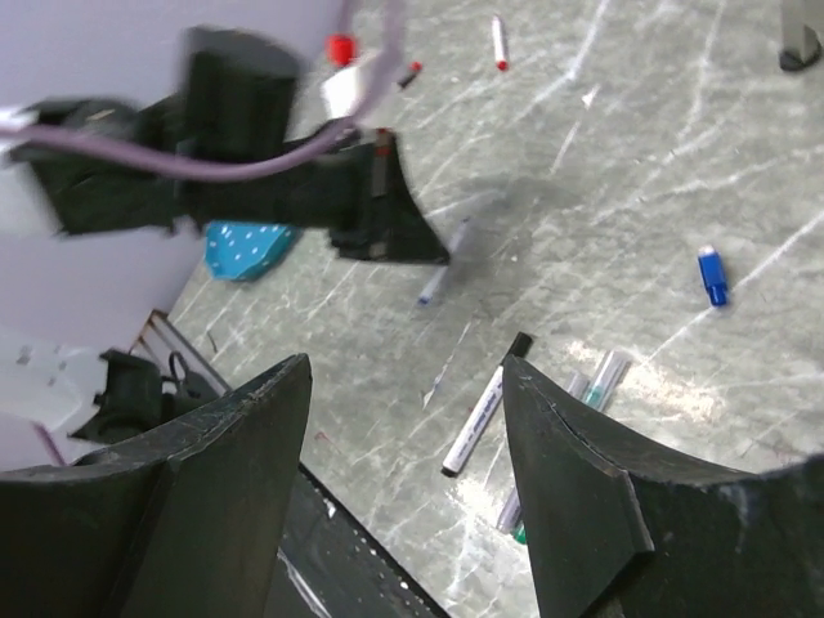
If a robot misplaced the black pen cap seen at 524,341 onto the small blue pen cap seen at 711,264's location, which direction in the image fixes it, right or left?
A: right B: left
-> B
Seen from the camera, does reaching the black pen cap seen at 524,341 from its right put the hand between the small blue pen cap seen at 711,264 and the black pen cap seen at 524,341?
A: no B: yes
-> B
